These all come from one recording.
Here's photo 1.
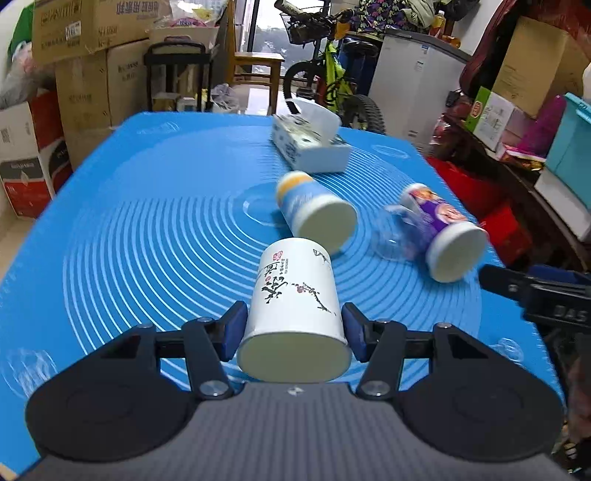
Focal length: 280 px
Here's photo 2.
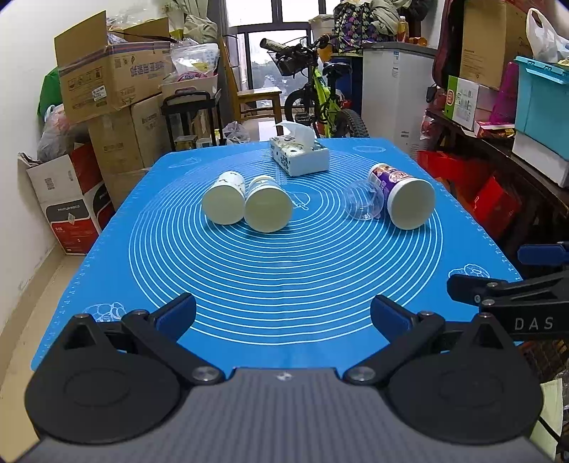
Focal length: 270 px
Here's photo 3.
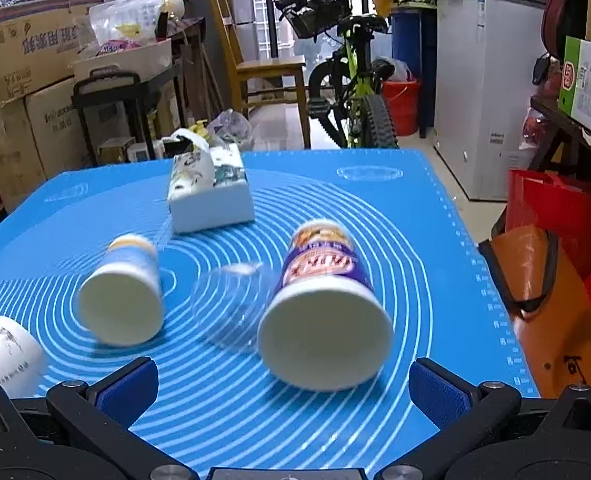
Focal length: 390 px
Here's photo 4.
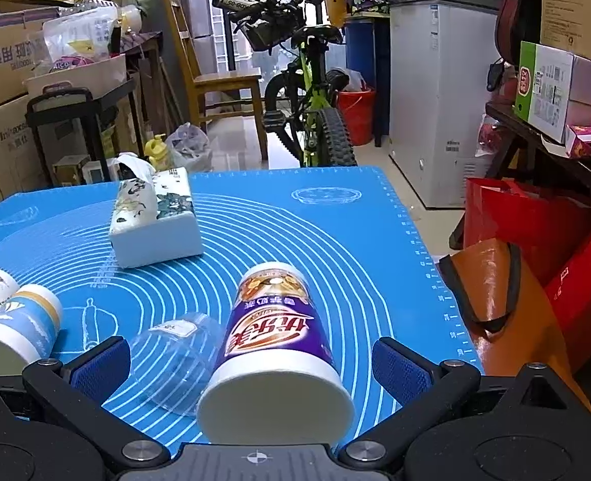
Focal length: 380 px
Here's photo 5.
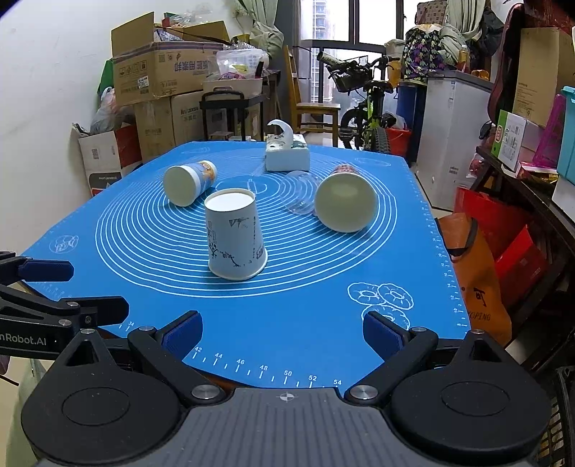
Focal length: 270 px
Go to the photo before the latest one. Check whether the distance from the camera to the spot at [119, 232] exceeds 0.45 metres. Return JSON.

{"estimate": false}

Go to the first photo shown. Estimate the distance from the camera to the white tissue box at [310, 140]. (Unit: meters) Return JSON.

{"estimate_m": 0.373}

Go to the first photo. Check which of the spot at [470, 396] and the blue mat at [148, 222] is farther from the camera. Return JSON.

{"estimate": "blue mat at [148, 222]"}

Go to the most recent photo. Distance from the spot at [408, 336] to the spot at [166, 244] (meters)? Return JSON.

{"estimate_m": 0.309}

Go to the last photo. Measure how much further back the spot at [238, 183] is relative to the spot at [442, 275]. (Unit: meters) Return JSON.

{"estimate_m": 0.206}

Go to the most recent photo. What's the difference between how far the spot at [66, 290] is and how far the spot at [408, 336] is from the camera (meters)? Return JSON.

{"estimate_m": 0.152}

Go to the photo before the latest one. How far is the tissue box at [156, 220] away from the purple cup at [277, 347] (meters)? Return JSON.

{"estimate_m": 0.215}

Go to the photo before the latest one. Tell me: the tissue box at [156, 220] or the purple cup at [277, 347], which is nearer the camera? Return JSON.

{"estimate": "purple cup"}

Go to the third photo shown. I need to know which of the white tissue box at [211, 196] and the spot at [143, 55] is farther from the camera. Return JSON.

{"estimate": "spot at [143, 55]"}

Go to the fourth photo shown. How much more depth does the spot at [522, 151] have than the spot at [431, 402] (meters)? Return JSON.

{"estimate_m": 0.900}

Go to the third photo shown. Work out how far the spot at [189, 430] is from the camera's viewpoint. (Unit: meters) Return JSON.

{"estimate_m": 0.215}

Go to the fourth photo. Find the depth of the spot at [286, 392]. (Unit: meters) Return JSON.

{"estimate_m": 0.162}

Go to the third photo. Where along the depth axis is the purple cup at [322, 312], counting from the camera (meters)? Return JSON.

{"estimate_m": 0.210}

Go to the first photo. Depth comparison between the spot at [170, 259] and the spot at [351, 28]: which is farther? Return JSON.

{"estimate": "spot at [351, 28]"}

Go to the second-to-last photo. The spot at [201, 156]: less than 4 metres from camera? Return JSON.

{"estimate": true}

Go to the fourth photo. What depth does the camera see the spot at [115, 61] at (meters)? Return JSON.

{"estimate_m": 0.770}

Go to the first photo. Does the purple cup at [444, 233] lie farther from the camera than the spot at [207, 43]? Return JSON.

{"estimate": false}

